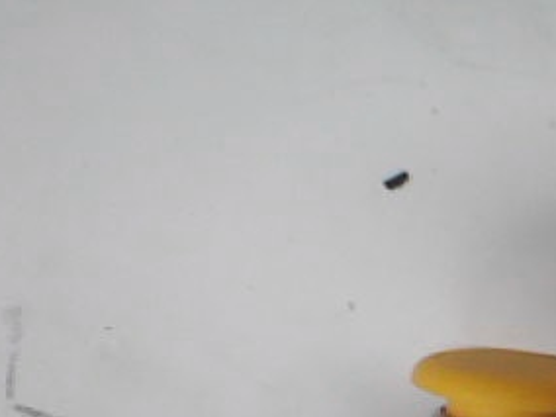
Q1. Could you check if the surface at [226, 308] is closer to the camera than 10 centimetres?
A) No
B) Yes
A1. A)

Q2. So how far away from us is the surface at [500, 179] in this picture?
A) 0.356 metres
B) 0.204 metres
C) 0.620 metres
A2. B)

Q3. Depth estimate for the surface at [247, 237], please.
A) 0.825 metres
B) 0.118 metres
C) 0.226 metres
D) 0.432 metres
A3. C)

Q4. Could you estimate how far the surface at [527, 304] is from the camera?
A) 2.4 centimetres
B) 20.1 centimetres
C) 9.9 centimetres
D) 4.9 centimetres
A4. B)

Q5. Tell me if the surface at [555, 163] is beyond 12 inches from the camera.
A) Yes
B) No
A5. B)

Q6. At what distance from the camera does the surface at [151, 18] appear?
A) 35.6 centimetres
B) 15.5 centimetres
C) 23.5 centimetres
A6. C)

